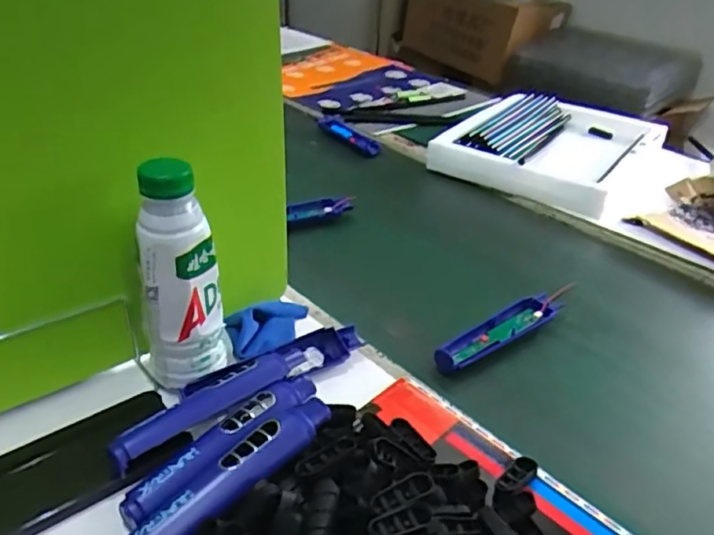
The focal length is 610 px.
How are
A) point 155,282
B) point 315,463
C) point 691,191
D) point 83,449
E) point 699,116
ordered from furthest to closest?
point 699,116, point 691,191, point 83,449, point 155,282, point 315,463

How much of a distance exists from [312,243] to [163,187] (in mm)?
395

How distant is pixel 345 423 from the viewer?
488 millimetres

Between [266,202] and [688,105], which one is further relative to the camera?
[688,105]

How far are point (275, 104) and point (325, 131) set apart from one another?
0.677 meters

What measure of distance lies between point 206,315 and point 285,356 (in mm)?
80

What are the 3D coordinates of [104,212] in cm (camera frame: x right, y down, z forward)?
(-19.6, -4.2, 47.0)

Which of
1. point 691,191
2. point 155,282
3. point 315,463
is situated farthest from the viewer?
point 691,191

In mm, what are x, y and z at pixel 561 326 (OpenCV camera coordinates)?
(221, 64, 652)

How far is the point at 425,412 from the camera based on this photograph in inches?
20.35

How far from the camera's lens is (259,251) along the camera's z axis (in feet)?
2.041

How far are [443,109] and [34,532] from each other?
1.105 meters

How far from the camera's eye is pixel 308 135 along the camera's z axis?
1.089 m

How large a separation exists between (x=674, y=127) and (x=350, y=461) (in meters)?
2.541

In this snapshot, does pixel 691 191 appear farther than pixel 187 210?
Yes

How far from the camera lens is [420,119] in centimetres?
125.1

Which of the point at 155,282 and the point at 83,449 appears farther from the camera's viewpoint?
the point at 83,449

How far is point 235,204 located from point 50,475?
294mm

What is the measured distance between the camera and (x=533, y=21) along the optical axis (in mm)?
2637

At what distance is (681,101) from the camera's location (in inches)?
97.65

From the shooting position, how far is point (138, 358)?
561mm

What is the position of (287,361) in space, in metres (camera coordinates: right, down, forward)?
(-0.060, 0.082, 0.525)

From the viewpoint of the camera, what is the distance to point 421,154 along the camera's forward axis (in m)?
1.079
